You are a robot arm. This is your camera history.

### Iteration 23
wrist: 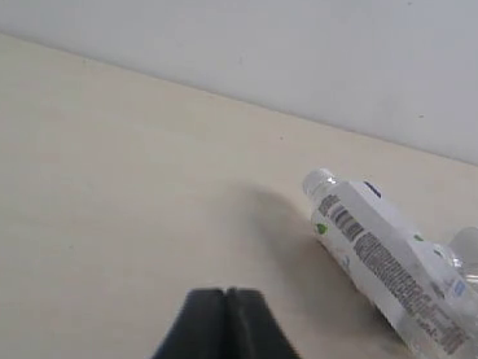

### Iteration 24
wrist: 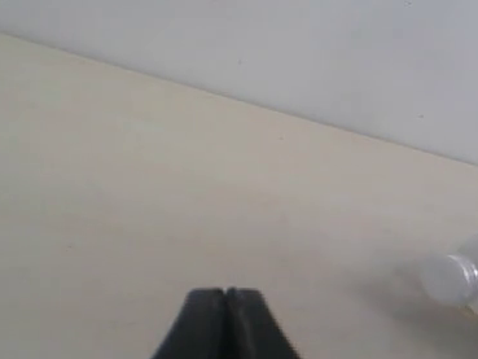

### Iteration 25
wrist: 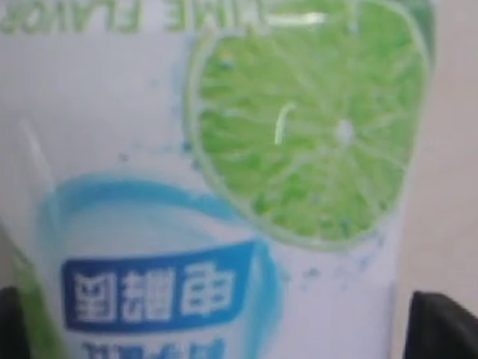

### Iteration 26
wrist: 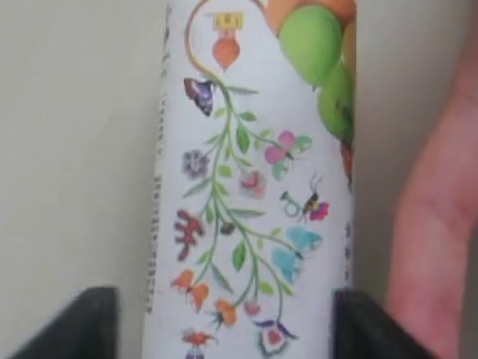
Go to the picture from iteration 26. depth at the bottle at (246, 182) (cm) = 18.4
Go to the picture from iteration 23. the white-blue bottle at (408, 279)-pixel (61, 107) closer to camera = white-blue bottle at (408, 279)
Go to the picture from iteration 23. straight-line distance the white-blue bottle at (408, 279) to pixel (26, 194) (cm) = 27.0
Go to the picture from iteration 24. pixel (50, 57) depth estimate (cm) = 62.7
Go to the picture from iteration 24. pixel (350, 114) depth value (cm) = 76.5
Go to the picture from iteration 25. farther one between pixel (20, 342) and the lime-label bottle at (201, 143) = pixel (20, 342)
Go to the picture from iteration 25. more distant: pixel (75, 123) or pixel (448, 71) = pixel (448, 71)
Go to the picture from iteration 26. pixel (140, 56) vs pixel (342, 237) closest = pixel (342, 237)
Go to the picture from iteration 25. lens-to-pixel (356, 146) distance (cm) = 7.7
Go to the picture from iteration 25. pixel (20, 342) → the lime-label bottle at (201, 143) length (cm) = 5.7
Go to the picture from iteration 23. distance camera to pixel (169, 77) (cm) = 69.4
